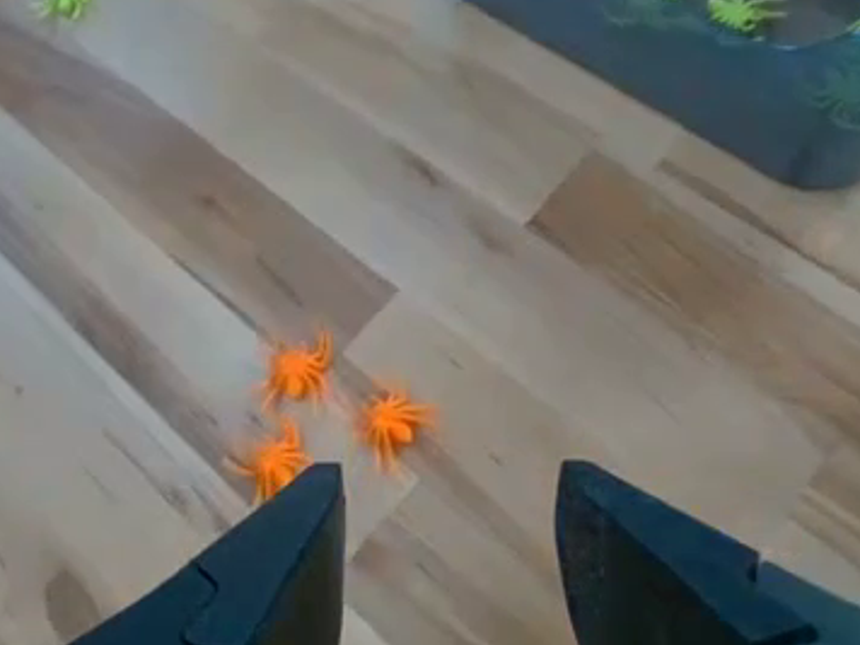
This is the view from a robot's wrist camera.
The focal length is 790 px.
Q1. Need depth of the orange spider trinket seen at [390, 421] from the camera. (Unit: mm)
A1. About 258 millimeters.

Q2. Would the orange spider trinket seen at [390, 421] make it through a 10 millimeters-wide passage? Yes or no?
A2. No.

